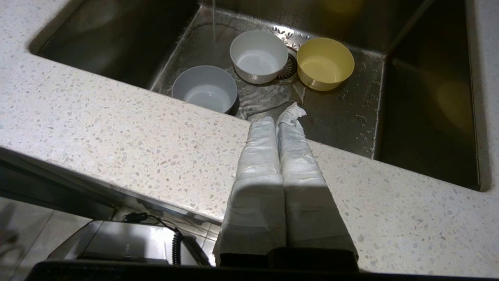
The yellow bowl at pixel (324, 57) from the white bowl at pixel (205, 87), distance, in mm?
269 mm.
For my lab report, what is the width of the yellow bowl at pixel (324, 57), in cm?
11.6 cm.
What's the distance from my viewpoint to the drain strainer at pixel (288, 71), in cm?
55.9 cm.
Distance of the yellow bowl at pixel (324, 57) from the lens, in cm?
55.1 cm.
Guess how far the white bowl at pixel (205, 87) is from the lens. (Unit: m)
0.520 m.
